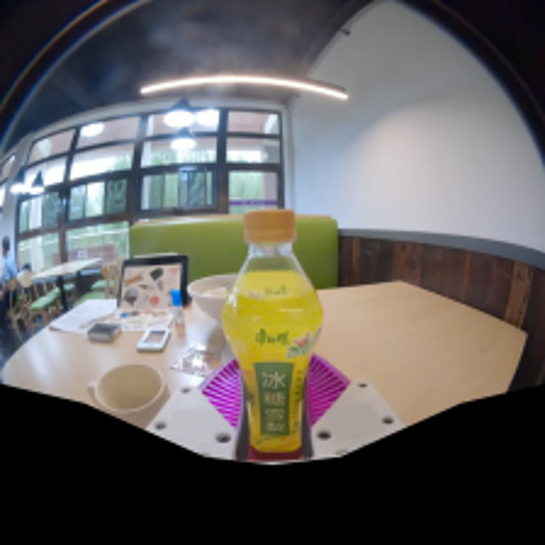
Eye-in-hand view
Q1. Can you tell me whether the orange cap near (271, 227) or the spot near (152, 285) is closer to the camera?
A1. the orange cap

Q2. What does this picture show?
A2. A bottle of yellow drink stands in front of the camera at a light wooden table, with a cup, a bowl and other small items behind it in a room with large windows.

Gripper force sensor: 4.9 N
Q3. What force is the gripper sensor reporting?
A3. 4.9 N

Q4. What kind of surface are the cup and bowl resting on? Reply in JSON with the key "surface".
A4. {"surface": "light wooden table"}

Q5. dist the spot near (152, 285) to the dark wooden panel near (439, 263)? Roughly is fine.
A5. about 102 cm

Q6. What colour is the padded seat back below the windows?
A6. Green

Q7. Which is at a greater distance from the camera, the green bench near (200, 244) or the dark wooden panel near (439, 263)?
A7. the green bench

